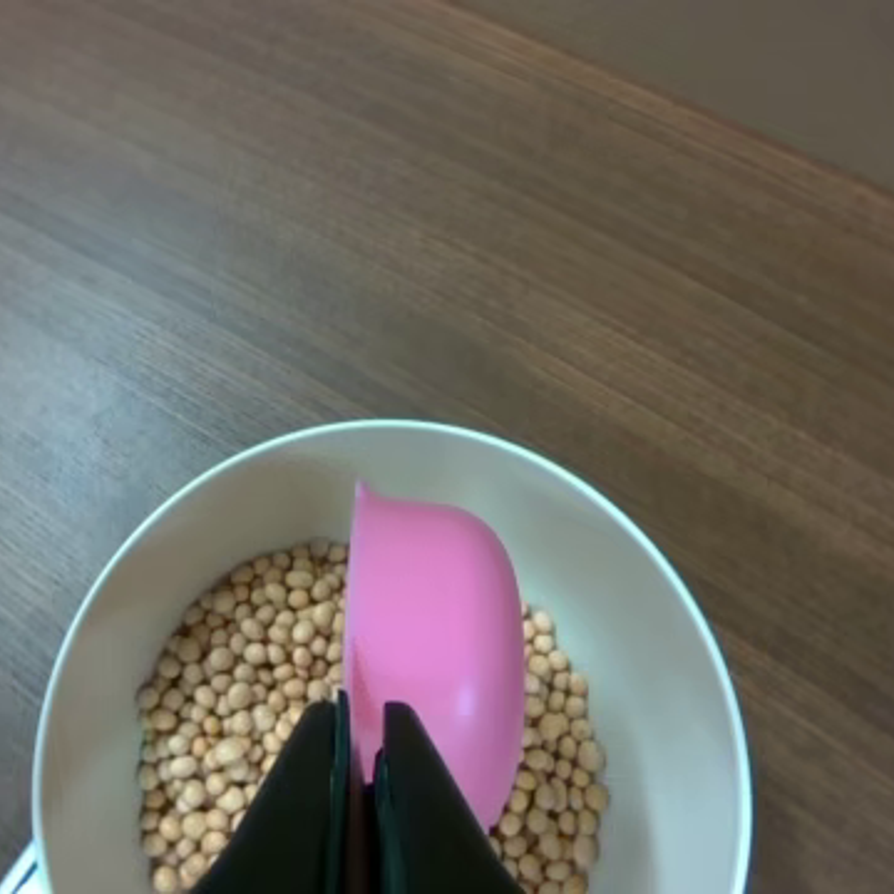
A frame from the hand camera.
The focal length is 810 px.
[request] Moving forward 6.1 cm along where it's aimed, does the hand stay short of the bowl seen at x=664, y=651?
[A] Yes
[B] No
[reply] A
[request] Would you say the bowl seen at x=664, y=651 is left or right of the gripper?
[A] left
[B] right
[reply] B
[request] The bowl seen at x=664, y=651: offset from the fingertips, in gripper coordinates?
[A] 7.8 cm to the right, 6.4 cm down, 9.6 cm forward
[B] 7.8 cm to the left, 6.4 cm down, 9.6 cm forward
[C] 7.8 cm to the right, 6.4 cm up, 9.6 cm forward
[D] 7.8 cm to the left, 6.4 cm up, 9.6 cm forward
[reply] A
